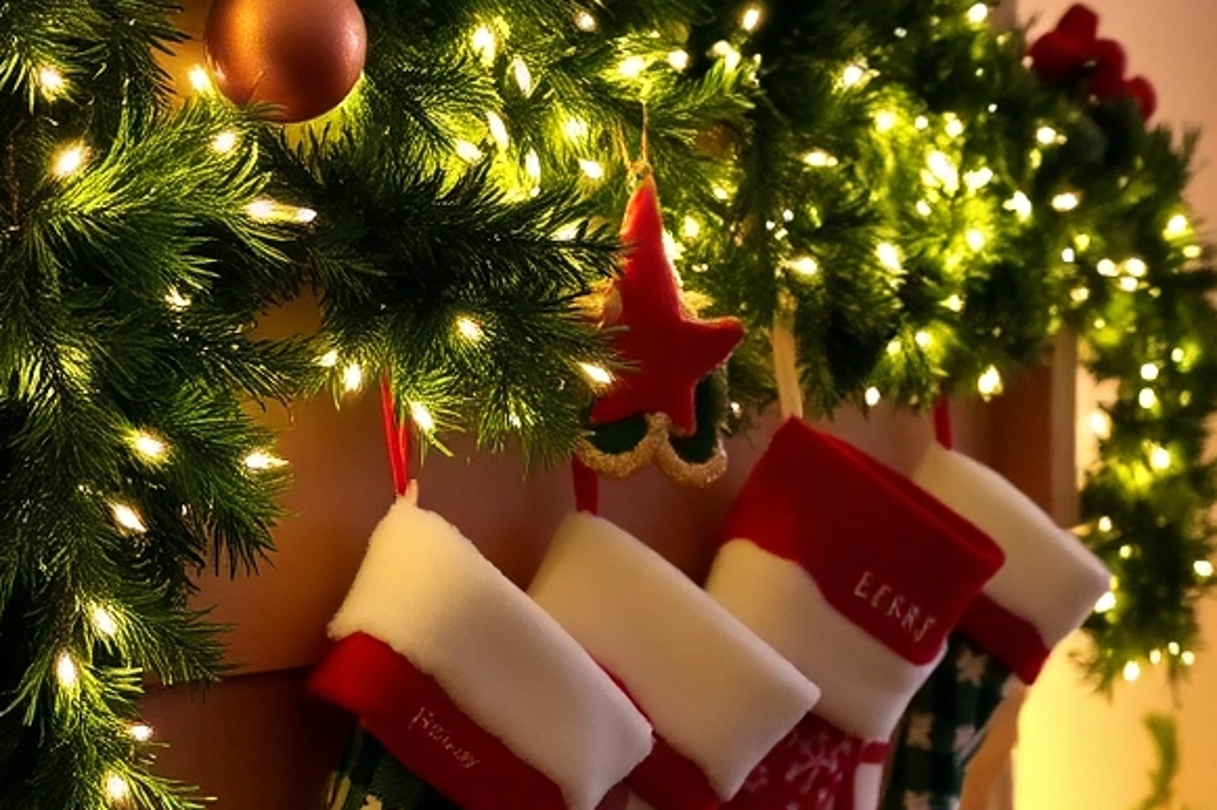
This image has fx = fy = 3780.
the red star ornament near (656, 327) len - 15 centimeters.
